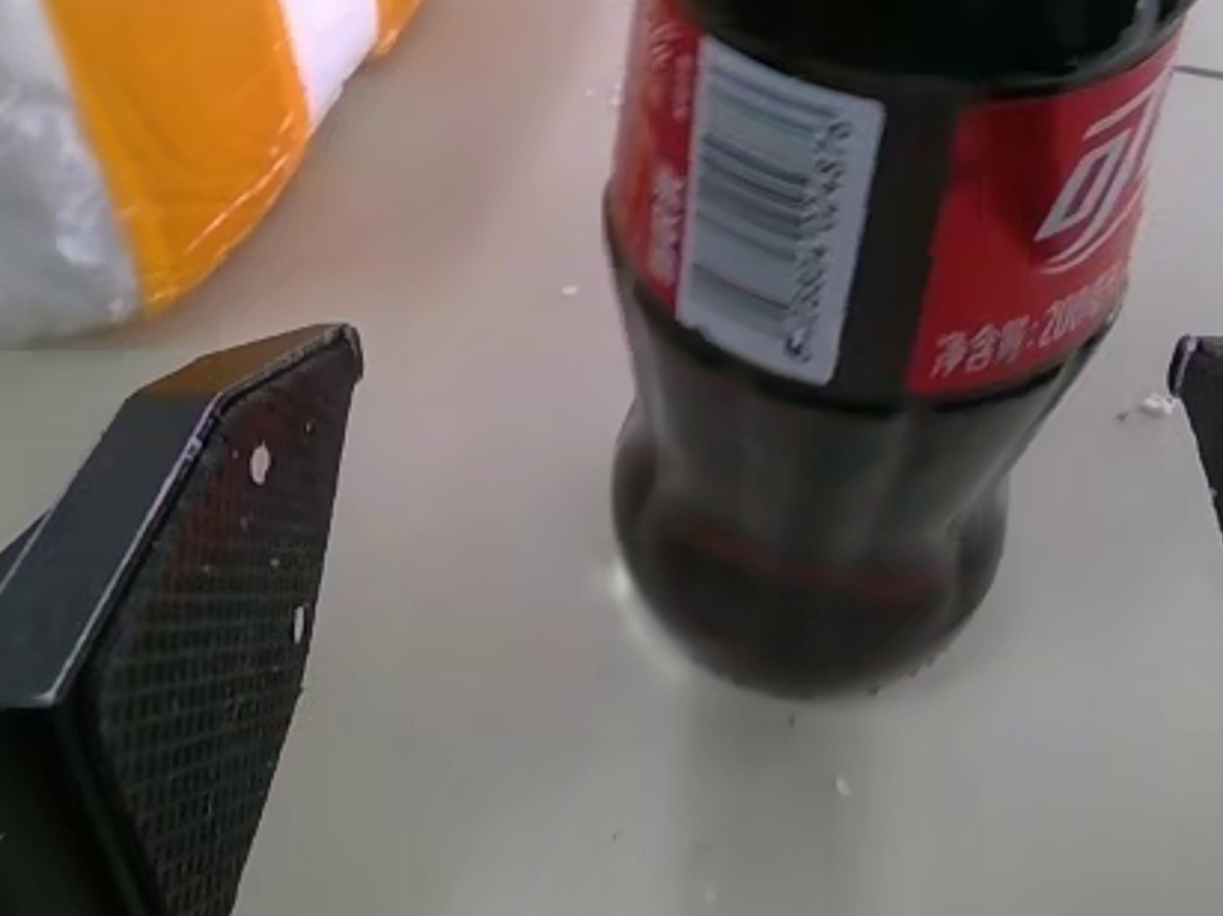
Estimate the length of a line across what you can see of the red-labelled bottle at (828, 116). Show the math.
Real size ~ 4.7 cm
Opposite edges: (625, 88), (1147, 161)
Size in pixels = sqrt((1147 - 625)**2 + (161 - 88)**2) = 527 px
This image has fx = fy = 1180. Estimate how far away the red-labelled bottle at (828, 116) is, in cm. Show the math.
Distance from the camera = focal length * real size / size in pixels = 1180 * 4.7 / 527 = 10.5 cm
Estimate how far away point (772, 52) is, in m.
0.09
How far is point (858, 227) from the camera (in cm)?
9.9
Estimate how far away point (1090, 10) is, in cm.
8.8
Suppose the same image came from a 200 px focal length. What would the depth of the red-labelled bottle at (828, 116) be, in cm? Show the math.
Distance from the camera = focal length * real size / size in pixels = 200 * 4.7 / 527 = 1.8 cm
